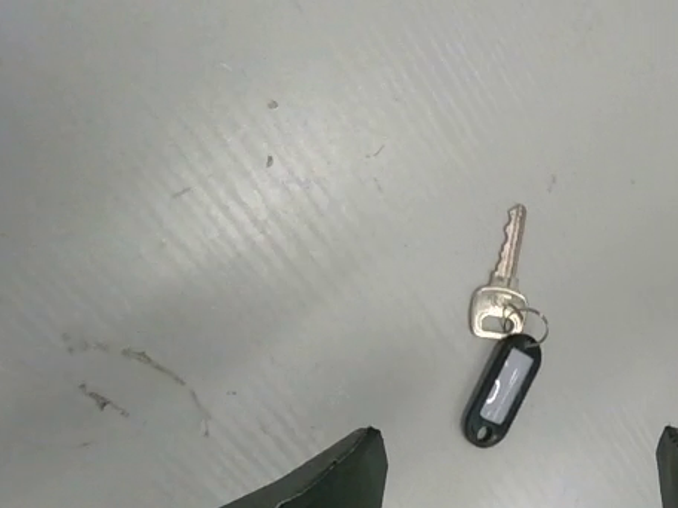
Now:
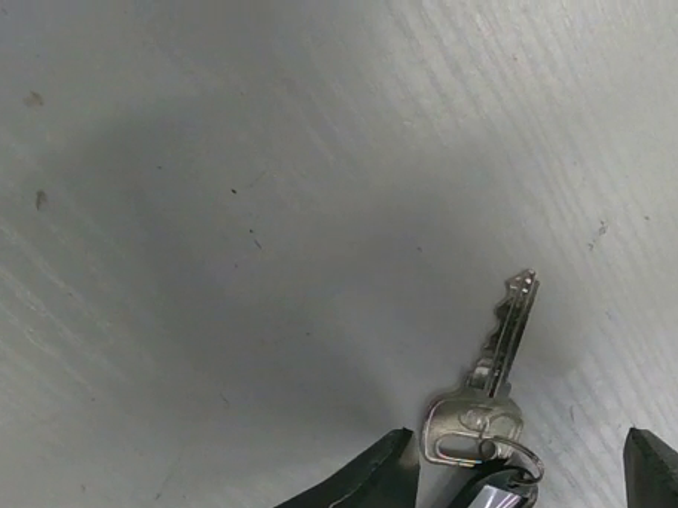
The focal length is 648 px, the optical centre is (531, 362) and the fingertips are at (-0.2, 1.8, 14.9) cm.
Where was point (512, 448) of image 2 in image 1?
[523, 318]
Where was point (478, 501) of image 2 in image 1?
[508, 363]
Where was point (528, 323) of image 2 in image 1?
[522, 238]
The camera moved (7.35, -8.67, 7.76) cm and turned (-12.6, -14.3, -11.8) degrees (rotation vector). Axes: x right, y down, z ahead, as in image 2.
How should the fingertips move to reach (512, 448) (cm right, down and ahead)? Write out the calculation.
In image 1: (523, 318)
Lens distortion: small
Without the rotation = (523, 318) rotated by (12.6, 14.3, 11.8) degrees = (716, 184)
Shift in y = 184 − 448 = -264 px
Pixels from centre = 184 − 362 = -178 px
Depth = (focal length × move down − pixels from centre × move ahead) / shift = (648 × (-8.67) − (-178) × 7.76) / (-264) = (-5618.16 − (-1381.28)) / (-264) = -4236.88 / (-264) = 16.0 cm
Right of the camera = (x − centre x) × depth / focal length = (512 − 531) × 16.0 / 648 = -0.5 cm
Down from the camera = (y − centre y) × depth / focal length = (448 − 362) × 16.0 / 648 = 2.1 cm
Offset = (right, down, depth) − fingertips = (-0.5, 2.1, 16.0) − (-0.2, 1.8, 14.9) = (-0.3, 0.3, 1.1) cm
Between the fingers? maybe
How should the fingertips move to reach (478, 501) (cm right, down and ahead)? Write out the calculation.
In image 1: (508, 363)
Lens distortion: small
Without the rotation = (508, 363) rotated by (12.6, 14.3, 11.8) degrees = (688, 229)
Shift in y = 229 − 501 = -272 px
Pixels from centre = 229 − 362 = -133 px
Depth = (focal length × move down − pixels from centre × move ahead) / shift = (648 × (-8.67) − (-133) × 7.76) / (-272) = (-5618.16 − (-1032.08)) / (-272) = -4586.08 / (-272) = 16.9 cm
Right of the camera = (x − centre x) × depth / focal length = (478 − 531) × 16.9 / 648 = -1.4 cm
Down from the camera = (y − centre y) × depth / focal length = (501 − 362) × 16.9 / 648 = 3.6 cm
Offset = (right, down, depth) − fingertips = (-1.4, 3.6, 16.9) − (-0.2, 1.8, 14.9) = (-1.2, 1.8, 2.0) cm
Between the fingers? no
